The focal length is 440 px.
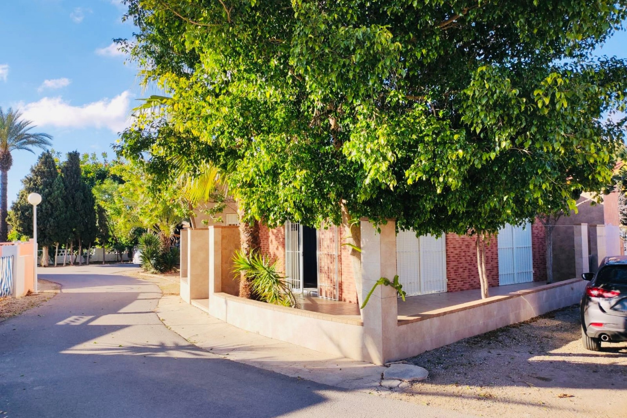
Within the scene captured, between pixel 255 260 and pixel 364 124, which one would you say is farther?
pixel 255 260

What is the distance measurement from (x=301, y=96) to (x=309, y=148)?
4.81ft

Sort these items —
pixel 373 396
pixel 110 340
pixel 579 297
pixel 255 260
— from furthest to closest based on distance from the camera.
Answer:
pixel 579 297
pixel 255 260
pixel 110 340
pixel 373 396

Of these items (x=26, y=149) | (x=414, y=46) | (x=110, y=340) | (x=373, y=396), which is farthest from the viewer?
(x=26, y=149)

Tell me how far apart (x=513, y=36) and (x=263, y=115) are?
14.1 ft

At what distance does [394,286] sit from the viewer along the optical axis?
686 centimetres

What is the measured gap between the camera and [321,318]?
300 inches

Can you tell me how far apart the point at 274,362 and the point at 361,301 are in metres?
1.69

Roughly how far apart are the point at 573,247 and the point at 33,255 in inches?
772

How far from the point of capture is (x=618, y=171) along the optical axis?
416 inches

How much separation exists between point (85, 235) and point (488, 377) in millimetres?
33344

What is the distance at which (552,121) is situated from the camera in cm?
531

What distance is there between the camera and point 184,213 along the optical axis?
18.6 metres

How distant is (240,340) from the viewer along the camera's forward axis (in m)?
8.54

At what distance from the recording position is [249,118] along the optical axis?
25.1 feet

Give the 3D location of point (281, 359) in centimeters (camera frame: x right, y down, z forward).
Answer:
(-53, 246, 722)

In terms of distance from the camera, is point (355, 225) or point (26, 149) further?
point (26, 149)

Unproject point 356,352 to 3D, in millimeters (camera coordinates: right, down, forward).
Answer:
(682, 2293, 7086)

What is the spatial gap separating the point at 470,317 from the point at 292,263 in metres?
6.93

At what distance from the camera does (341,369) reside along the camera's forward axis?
6680 mm

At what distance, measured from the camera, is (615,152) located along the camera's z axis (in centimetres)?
719

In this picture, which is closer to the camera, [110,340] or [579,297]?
[110,340]

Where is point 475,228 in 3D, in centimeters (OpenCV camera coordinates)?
(279, 33, 760)
